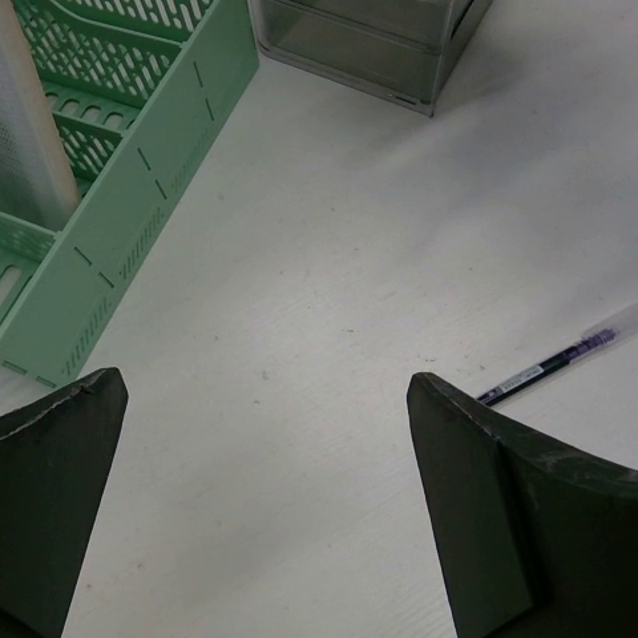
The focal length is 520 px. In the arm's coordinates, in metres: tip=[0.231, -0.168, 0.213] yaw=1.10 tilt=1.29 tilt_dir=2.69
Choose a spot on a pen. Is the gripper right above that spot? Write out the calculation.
Pen: at (558, 356)
Going straight down, the gripper lands at: (302, 474)
Error right in the image: about 0.167 m
Error up in the image: about 0.071 m
Image right, in the arm's axes = (cos(yaw), sin(yaw)) = (cos(1.10), sin(1.10)) = (0.454, 0.891)
Image up, in the arm's axes = (-sin(yaw), cos(yaw)) = (-0.891, 0.454)
Move = error right * image right + error up * image up = 0.167 * (0.454, 0.891) + 0.071 * (-0.891, 0.454) = (0.013, 0.181) m
Target = tip + move = (0.231, -0.168) + (0.013, 0.181) = (0.244, 0.013) m
Length of the move = sqrt(0.013^2 + 0.181^2) = 0.181 m
Lined up (within 0.02 m)? 0.181 >= 0.02, so no
